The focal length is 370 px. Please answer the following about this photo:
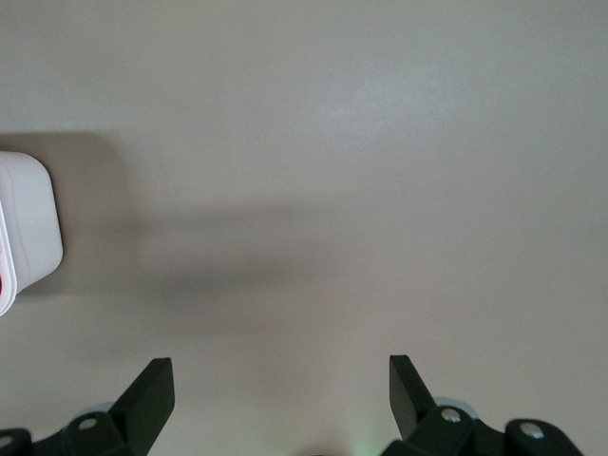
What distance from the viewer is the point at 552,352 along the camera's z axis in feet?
1.974

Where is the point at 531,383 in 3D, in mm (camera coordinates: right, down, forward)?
(380, 260, 615)

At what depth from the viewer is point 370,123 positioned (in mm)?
536

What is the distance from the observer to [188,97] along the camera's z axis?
0.539 m

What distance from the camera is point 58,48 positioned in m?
0.532

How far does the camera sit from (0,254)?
1.463ft

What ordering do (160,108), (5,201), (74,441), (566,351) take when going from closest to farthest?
(74,441) < (5,201) < (160,108) < (566,351)

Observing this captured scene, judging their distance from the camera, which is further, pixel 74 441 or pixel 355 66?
pixel 355 66

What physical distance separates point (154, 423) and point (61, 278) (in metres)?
0.594

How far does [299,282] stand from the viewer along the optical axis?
59.5 centimetres

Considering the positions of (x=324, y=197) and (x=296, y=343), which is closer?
(x=324, y=197)

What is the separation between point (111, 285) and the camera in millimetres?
609

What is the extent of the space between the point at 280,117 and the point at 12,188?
368 millimetres

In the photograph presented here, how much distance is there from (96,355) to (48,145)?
1.184ft

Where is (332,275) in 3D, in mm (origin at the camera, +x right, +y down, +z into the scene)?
(41, 74, 590)

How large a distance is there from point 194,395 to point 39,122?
513 mm

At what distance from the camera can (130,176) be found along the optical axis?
56.8 cm
